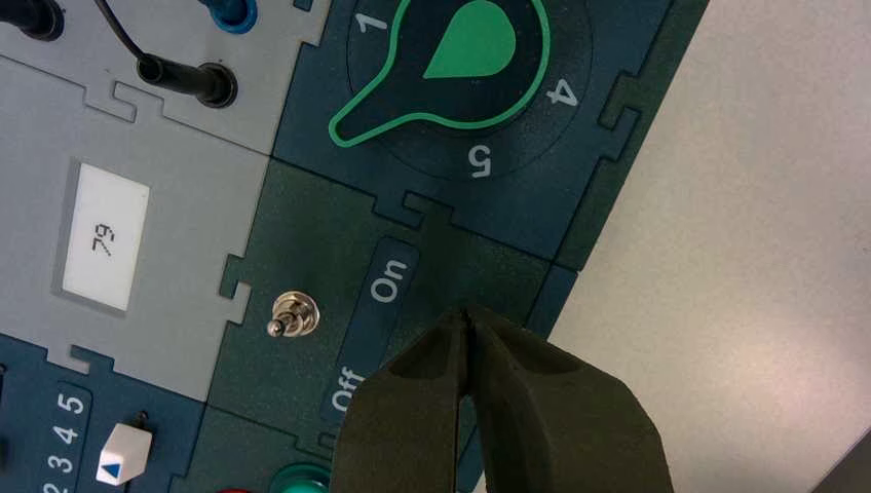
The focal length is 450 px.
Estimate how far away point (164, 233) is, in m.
0.16
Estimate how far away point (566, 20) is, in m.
0.13
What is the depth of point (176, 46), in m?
0.14
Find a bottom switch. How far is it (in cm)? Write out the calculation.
Location: (125, 449)
Edge pixels: (102, 450), (146, 461)
Apparent size = sqrt((146 - 102)^2 + (461 - 450)^2) = 45 px
Actual size ≈ 1.6 cm
Depth = focal length * actual size / apparent size = 450 * 1.6 / 45 = 16.0 cm
